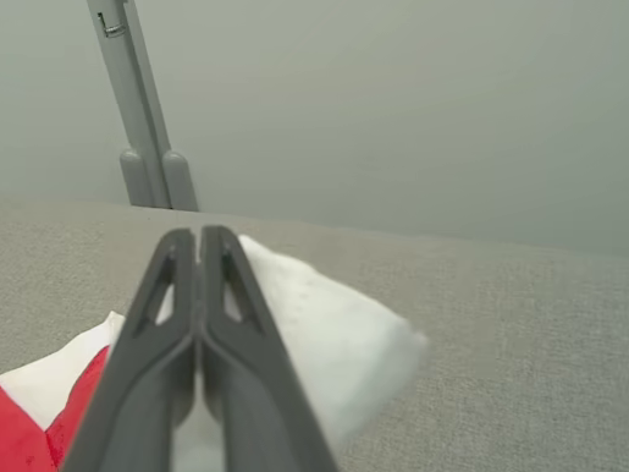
Who is nearer to the camera, the spot at pixel (332, 231) or the spot at pixel (618, 17)? Tell me briefly.
=> The spot at pixel (332, 231) is closer.
Who is nearer to the camera, the spot at pixel (200, 198) or the spot at pixel (263, 66)? Tell me briefly.
=> The spot at pixel (263, 66) is closer.
Who is nearer to the camera, the spot at pixel (25, 99) or the spot at pixel (397, 113)? Tell me briefly.
=> The spot at pixel (397, 113) is closer.
